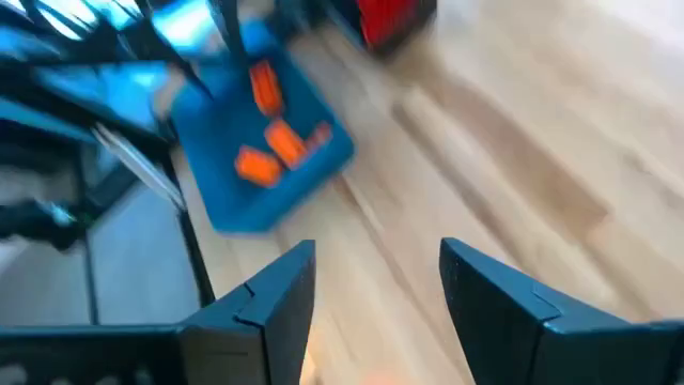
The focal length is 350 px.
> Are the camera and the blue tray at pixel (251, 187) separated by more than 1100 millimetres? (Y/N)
N.
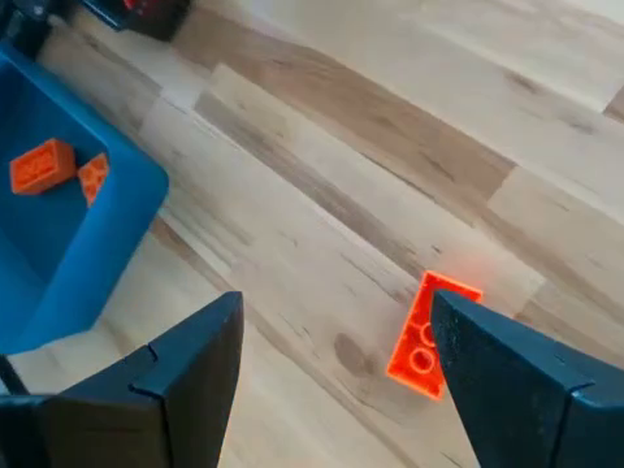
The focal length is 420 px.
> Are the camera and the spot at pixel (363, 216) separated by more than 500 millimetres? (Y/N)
N.
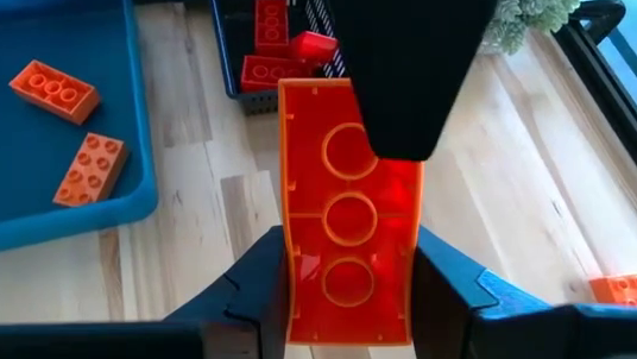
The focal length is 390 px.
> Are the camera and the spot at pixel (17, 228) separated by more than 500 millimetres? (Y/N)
N.
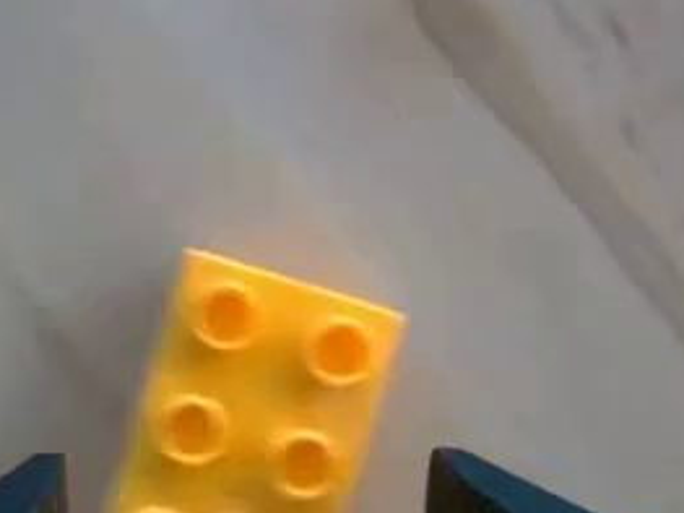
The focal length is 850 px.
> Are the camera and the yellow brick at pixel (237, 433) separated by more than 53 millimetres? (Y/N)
Y.
